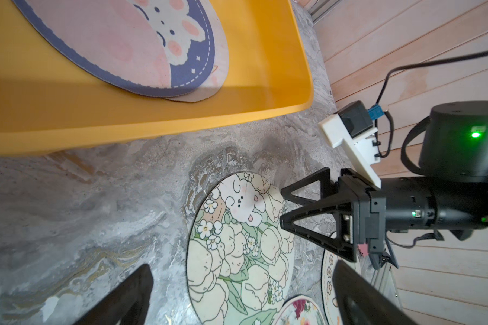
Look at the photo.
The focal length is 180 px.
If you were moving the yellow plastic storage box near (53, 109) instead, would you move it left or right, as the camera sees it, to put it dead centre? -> right
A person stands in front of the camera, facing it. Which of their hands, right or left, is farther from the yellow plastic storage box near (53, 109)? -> left
